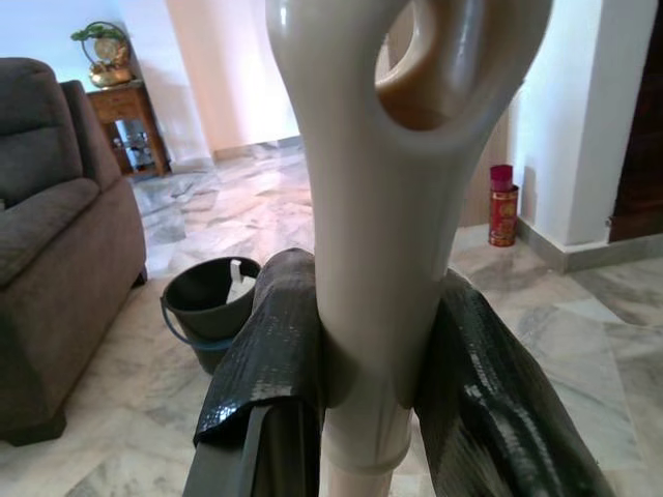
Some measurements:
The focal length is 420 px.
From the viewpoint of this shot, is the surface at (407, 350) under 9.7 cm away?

yes

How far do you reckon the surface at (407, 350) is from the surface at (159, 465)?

108.9 cm

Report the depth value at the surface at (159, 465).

95.5 cm

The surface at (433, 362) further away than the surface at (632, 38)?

no

